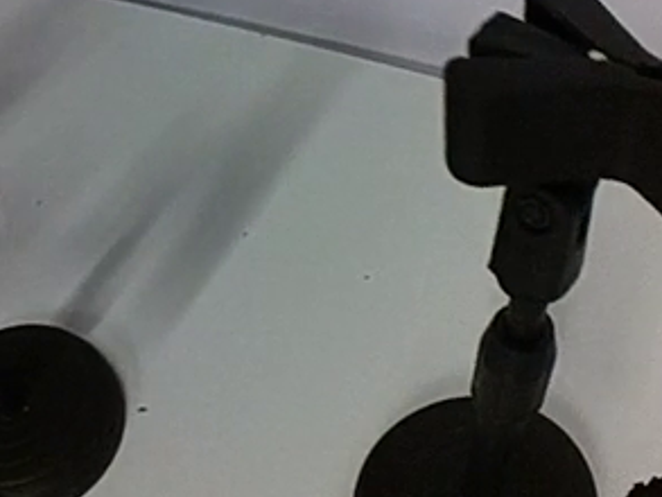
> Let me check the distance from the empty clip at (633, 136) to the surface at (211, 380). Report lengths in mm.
292
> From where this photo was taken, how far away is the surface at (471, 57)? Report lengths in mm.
151
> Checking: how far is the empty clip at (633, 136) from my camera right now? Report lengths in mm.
142
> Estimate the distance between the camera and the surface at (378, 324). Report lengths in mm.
409
